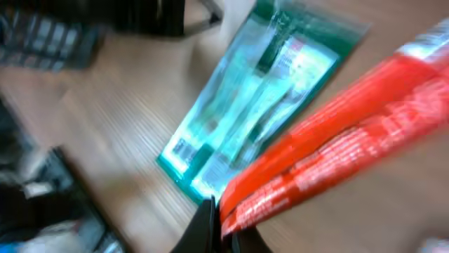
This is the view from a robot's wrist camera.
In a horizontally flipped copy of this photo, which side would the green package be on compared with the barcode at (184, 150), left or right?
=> Left
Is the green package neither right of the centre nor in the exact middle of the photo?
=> No
